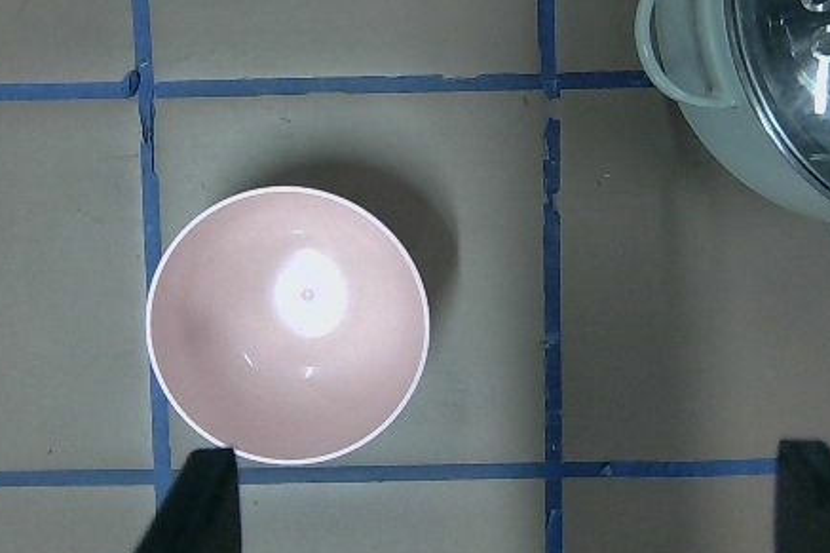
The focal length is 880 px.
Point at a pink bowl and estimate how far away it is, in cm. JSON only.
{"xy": [285, 324], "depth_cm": 52.6}
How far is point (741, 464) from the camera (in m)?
0.540
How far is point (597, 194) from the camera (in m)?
0.525
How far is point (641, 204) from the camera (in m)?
0.526
